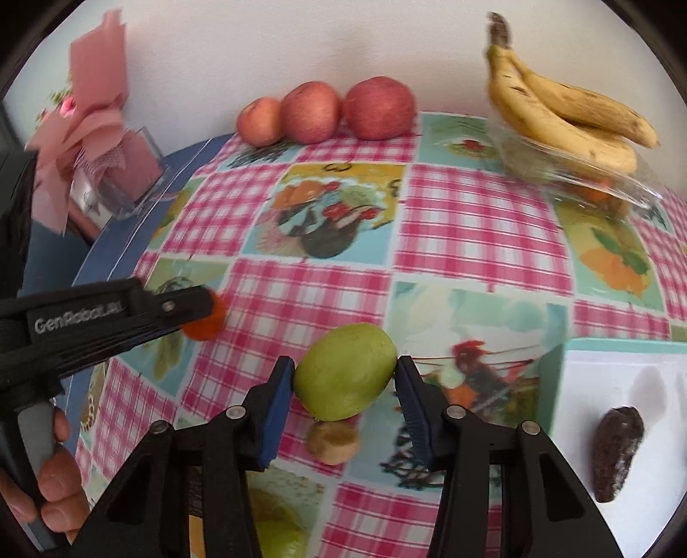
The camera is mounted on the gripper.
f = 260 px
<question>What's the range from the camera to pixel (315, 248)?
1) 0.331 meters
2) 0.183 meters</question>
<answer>2</answer>
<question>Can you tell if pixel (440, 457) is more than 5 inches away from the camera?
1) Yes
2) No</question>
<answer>2</answer>
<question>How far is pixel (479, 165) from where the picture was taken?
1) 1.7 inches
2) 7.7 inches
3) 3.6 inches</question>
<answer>2</answer>
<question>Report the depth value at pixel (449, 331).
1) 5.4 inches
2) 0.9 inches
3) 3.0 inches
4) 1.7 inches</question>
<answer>1</answer>
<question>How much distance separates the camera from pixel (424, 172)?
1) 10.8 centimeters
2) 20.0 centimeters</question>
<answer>2</answer>
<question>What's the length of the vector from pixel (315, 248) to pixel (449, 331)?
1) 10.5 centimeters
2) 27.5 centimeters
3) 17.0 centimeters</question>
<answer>1</answer>
